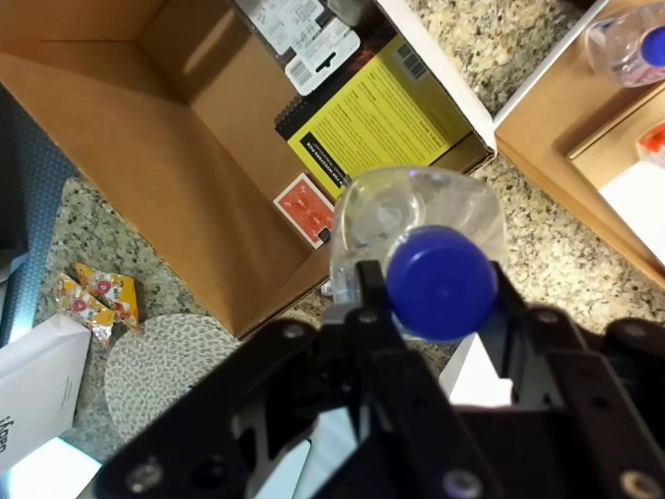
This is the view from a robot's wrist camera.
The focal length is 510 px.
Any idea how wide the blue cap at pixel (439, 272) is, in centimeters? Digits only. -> 3.2
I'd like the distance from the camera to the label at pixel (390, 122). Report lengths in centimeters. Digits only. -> 60.8
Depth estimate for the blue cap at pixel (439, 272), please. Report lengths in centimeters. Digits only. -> 14.8
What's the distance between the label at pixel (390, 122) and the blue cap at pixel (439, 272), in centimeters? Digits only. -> 48.7
